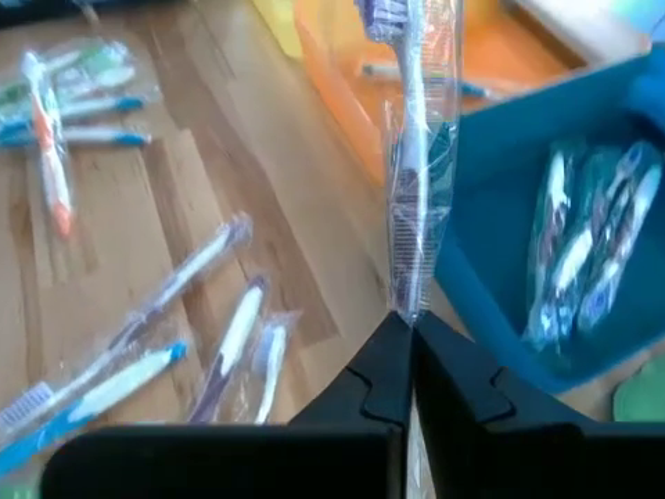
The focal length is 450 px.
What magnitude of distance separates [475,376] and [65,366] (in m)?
0.29

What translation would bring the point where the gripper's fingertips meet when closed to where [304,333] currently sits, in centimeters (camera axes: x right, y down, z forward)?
(-3.8, 3.5, 18.2)

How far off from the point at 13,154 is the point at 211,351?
0.26 meters

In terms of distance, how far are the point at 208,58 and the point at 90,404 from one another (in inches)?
13.18

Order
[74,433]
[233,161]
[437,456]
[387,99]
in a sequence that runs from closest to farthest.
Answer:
[437,456] → [74,433] → [233,161] → [387,99]

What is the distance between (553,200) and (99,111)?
38.7 cm

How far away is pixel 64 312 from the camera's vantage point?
311 mm

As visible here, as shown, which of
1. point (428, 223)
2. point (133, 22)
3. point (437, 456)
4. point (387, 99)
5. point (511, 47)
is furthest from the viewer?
point (133, 22)

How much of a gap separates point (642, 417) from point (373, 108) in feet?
1.02

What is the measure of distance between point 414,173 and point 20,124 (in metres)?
0.39

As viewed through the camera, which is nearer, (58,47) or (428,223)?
(428,223)

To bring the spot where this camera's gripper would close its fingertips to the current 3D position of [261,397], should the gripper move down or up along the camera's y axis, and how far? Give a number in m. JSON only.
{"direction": "down", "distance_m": 0.068}

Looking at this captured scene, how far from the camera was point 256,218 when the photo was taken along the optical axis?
1.129 ft

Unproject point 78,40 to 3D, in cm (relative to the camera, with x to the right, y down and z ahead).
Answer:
(-25.6, -21.1, 47.5)

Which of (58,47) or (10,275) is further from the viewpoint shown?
(58,47)

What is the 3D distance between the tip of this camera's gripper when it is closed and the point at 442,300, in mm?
197

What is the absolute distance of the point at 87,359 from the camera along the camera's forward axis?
29.1 centimetres

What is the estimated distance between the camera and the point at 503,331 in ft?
0.76

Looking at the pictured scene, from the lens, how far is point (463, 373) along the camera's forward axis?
7.0 centimetres

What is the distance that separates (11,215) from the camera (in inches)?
14.13

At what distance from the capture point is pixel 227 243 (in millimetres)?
327

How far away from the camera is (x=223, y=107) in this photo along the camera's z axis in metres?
0.41

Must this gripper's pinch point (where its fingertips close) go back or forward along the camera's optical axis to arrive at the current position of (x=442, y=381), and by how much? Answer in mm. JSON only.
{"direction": "back", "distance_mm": 35}

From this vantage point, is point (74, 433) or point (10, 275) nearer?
point (74, 433)

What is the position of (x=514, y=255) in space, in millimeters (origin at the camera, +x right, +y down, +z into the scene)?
(130, 4, 309)

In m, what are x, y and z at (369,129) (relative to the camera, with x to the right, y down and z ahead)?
(0.026, -0.084, 0.311)

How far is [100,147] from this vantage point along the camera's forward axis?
39.4 cm
